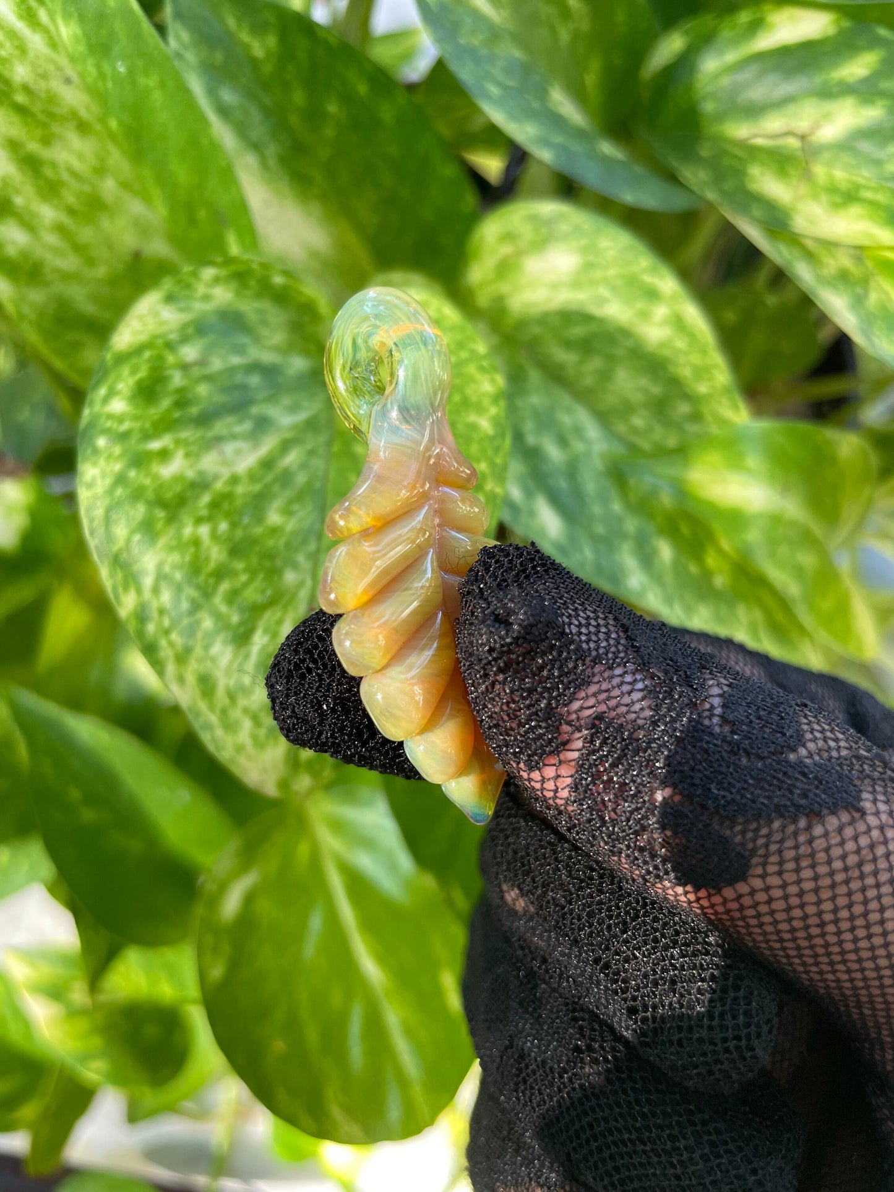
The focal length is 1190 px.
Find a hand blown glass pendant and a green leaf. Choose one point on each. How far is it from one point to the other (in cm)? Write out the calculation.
Hand blown glass pendant: at (406, 544), depth ≈ 11.7 cm
Green leaf: at (232, 485), depth ≈ 13.8 cm
Difference across the image ≈ 2.2 cm
Depth difference = 13.8 − 11.7 = 2.1 cm
Distance = √(difference across the image² + depth difference²) = √(2.2² + 2.1²) = 3.0 cm
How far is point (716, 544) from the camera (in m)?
0.183
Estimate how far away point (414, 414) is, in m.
0.118
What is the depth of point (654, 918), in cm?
12.1
